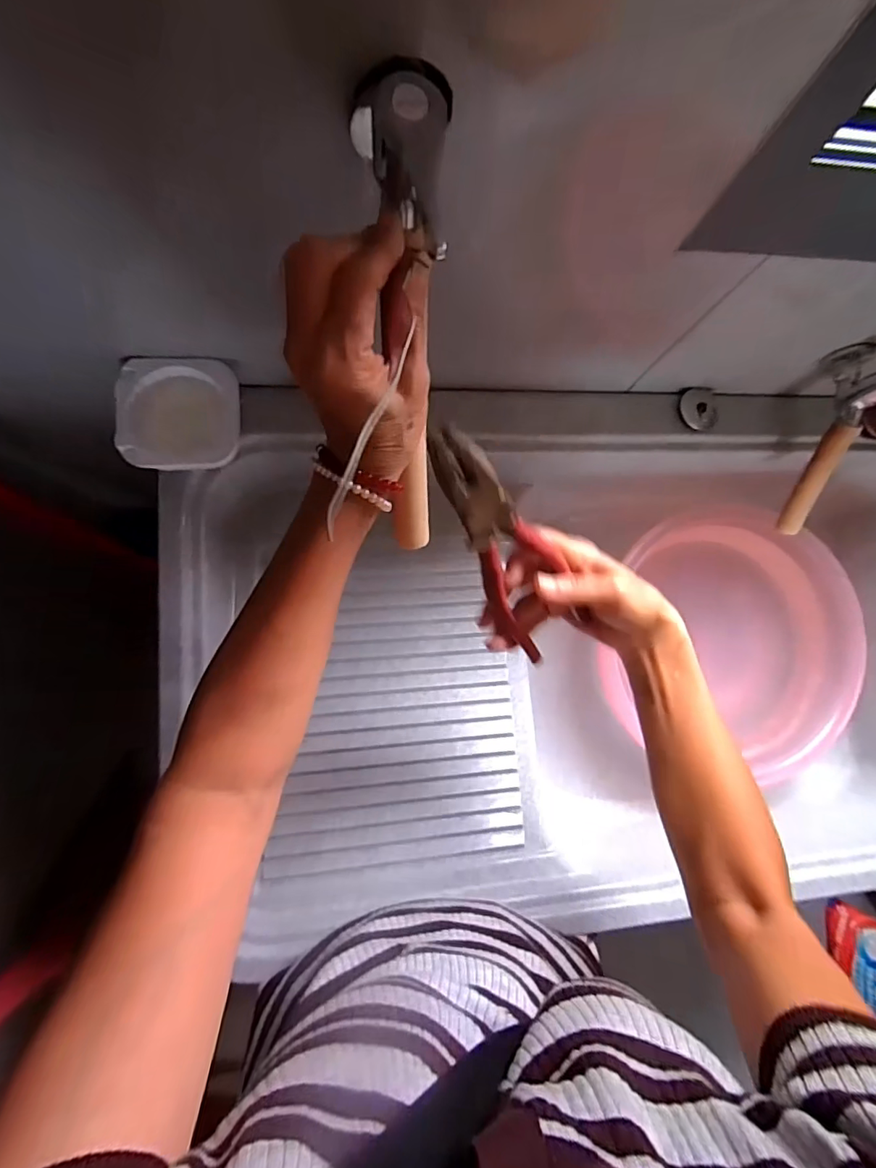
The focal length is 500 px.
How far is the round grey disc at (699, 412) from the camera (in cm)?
55.7
